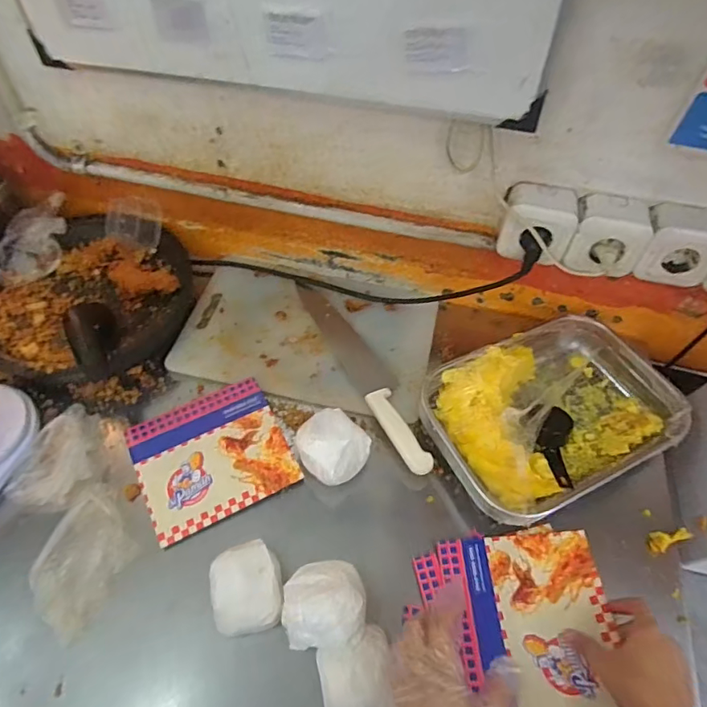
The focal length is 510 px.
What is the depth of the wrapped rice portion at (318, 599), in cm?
49.4
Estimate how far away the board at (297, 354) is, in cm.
75.0
